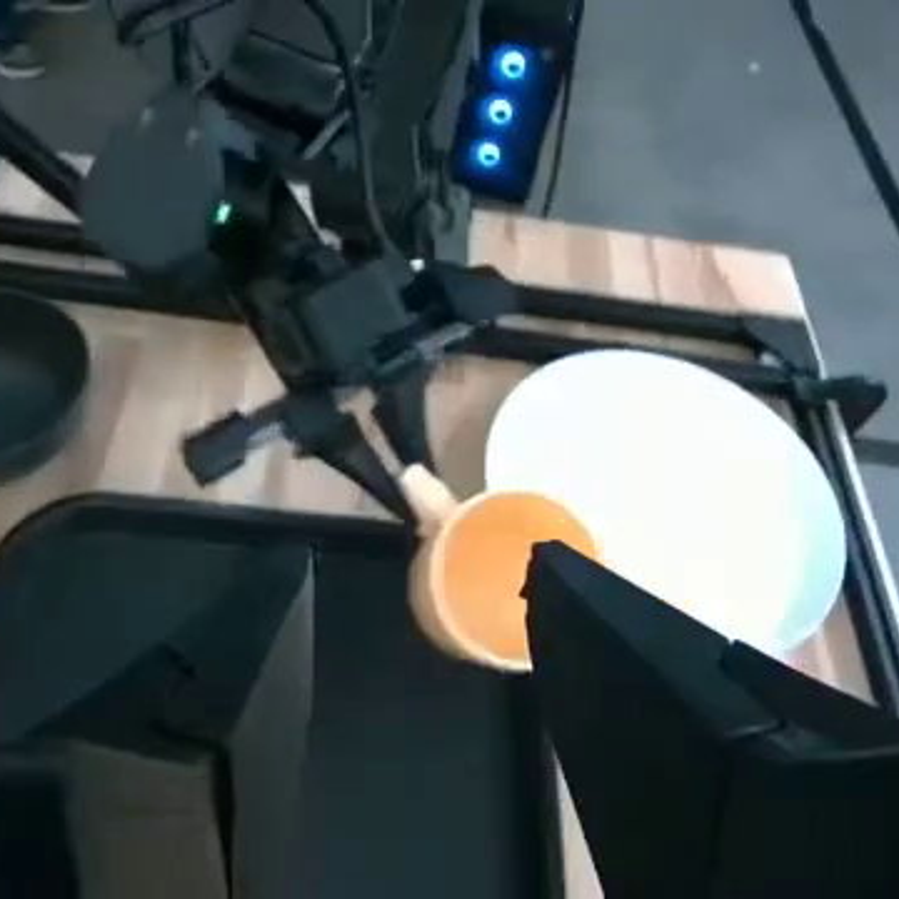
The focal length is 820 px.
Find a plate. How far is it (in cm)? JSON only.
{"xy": [628, 435], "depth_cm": 63.9}
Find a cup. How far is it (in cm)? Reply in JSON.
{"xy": [483, 533], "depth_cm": 39.4}
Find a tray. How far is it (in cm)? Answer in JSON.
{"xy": [428, 772], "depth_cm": 47.6}
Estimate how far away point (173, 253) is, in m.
0.321
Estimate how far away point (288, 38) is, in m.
0.370
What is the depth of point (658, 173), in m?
2.262
